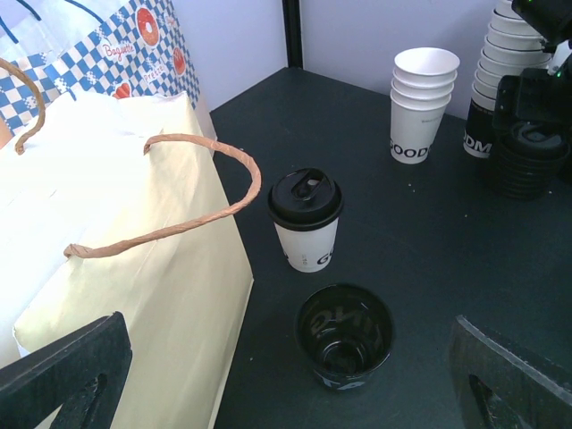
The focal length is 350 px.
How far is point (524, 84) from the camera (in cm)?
38.4
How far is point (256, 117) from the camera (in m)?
0.726
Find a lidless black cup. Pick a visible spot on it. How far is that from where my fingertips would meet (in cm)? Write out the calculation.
Where the fingertips would meet: at (289, 338), depth ≈ 9.6 cm
Lidless black cup: at (345, 335), depth ≈ 38.2 cm
Ahead = object depth - fingertip depth = 38.2 - 9.6 = 28.6 cm
Right of the fingertips ≈ 6.3 cm
Down from the fingertips ≈ 9.7 cm
Total distance = √(ahead² + right² + down²) = √(28.6² + 6.3² + 9.7²) = 30.9 cm
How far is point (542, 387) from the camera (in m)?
0.060
